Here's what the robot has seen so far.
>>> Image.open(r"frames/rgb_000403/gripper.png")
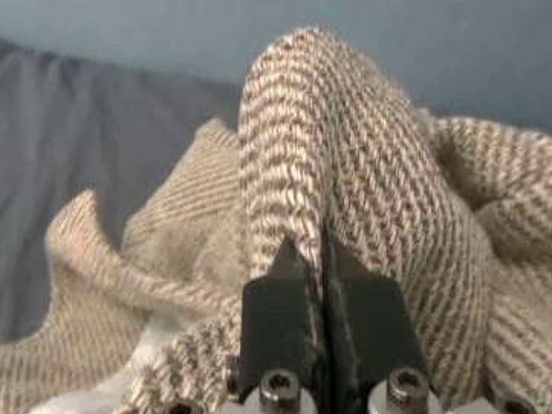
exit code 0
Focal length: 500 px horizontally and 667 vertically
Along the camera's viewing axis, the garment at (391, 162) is 0.16m out.
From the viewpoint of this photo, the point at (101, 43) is 0.68m away.
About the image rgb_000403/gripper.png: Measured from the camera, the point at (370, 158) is 0.16m away.
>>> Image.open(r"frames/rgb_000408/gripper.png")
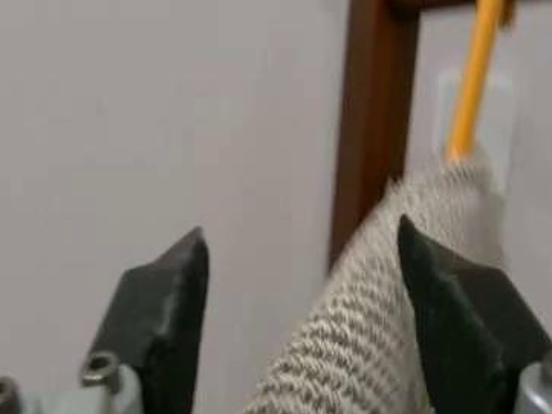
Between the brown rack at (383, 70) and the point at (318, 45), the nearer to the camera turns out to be the brown rack at (383, 70).
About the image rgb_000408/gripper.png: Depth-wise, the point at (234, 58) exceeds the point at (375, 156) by 0.15m.
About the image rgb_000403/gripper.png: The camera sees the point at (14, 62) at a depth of 0.70m.
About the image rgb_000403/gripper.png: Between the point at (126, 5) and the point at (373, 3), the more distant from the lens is the point at (126, 5).
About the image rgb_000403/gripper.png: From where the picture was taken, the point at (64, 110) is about 0.61m away.
